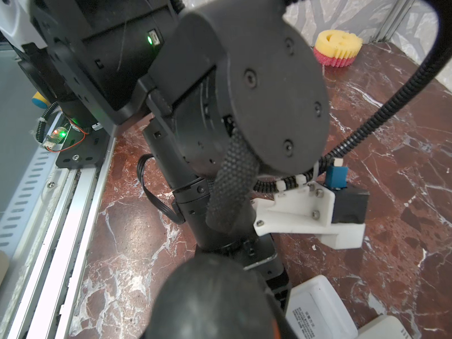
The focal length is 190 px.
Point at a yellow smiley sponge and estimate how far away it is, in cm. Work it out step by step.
Location: (338, 45)
Opposite edges: (332, 66), (341, 30)
Apparent size = sqrt((341 - 332)^2 + (66 - 30)^2) = 37 px
True size ≈ 9.6 cm
Distance = focal length * true size / apparent size = 190 * 9.6 / 37 = 49.3 cm
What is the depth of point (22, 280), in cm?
22.5
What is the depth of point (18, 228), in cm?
25.7
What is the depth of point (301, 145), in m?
0.077
